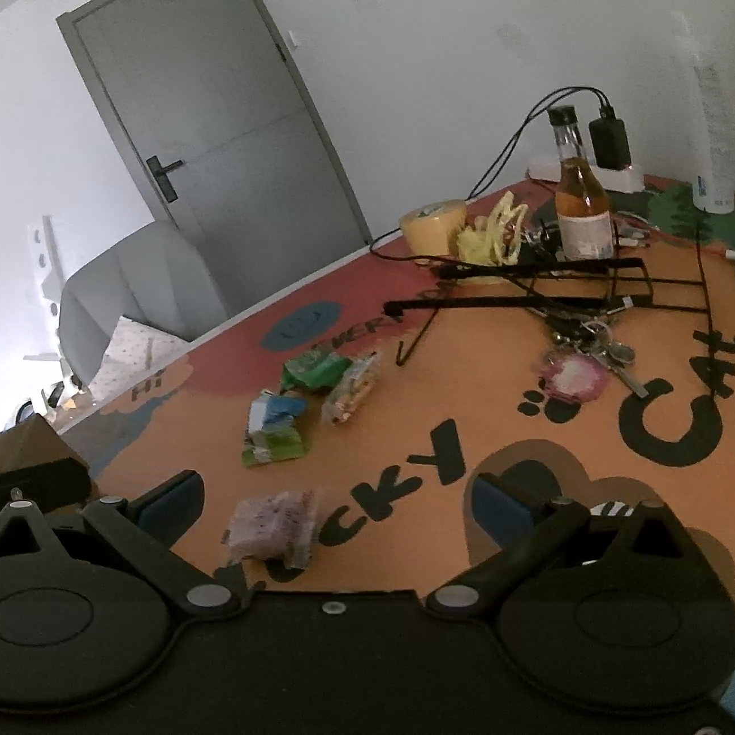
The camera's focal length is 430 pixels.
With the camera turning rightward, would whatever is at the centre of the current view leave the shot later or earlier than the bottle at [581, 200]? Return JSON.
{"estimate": "earlier"}
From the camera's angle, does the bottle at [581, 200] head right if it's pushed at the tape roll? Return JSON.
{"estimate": "no"}
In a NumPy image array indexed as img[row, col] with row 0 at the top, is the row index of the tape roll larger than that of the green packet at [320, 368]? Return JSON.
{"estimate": "no"}
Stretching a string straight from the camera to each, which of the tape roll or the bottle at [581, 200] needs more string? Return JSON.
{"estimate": "the tape roll"}
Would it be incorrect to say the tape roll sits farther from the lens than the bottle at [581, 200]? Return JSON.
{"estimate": "no"}
